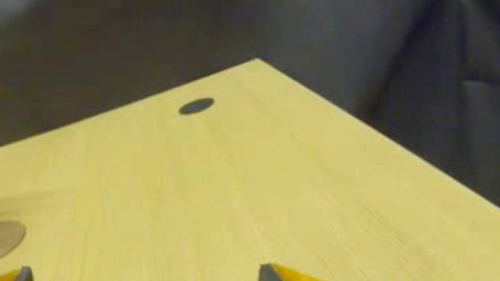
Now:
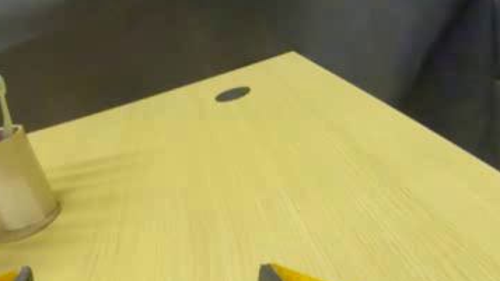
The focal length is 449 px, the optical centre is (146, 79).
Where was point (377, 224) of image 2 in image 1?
[345, 245]
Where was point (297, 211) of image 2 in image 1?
[263, 232]
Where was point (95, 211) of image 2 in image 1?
[60, 234]
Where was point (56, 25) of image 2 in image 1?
[16, 39]
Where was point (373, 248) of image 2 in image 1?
[342, 271]
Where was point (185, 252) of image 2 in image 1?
[151, 277]
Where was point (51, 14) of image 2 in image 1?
[10, 28]
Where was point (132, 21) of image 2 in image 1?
[92, 33]
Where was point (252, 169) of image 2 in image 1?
[217, 187]
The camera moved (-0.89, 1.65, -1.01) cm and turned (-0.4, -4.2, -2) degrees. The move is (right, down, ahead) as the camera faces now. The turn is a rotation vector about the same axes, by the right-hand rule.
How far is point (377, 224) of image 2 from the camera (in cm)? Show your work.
In image 1: (345, 245)
Lens distortion: too large to triangulate
Depth ≈ 25.1 cm
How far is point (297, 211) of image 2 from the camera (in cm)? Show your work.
In image 1: (263, 232)
Lens distortion: too large to triangulate
Depth ≈ 30.4 cm
